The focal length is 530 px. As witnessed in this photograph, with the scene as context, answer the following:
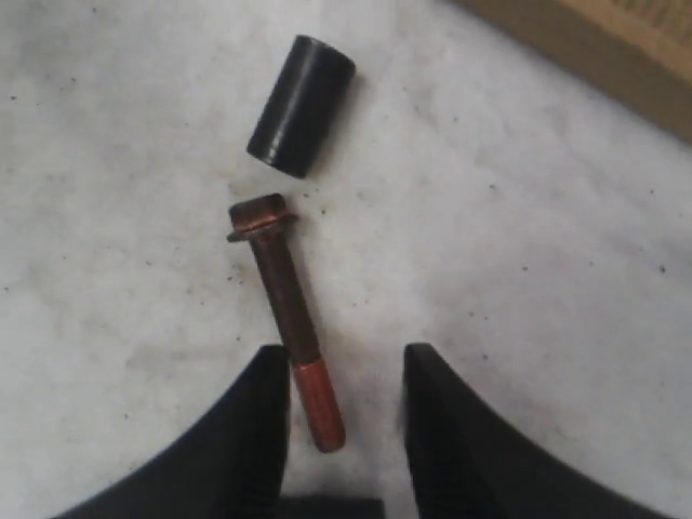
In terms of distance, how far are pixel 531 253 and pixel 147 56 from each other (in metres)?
0.124

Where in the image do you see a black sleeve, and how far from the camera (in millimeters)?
(301, 105), 137 millimeters

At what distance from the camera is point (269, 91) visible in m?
0.153

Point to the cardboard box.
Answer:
(616, 49)

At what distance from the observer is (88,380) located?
0.163 metres

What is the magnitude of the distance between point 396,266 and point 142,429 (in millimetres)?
92

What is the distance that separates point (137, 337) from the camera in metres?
0.161

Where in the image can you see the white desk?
[519,249]

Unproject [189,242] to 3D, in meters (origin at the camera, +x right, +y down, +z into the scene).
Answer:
(-0.047, 0.002, 0.158)

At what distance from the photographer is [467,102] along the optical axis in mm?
149

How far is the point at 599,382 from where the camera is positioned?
15.2 centimetres

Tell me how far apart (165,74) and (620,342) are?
0.493 ft

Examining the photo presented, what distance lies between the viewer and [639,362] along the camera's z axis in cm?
15.0

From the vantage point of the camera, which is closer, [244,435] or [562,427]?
[244,435]

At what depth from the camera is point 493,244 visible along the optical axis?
0.151 meters

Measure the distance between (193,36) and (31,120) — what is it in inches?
2.16

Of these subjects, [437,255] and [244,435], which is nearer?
[244,435]

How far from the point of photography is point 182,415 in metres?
0.162

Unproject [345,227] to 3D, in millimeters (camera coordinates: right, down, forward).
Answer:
(0, -2, 154)

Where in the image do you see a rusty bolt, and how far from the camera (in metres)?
[283, 304], 0.147 metres

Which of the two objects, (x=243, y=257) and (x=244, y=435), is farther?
(x=243, y=257)
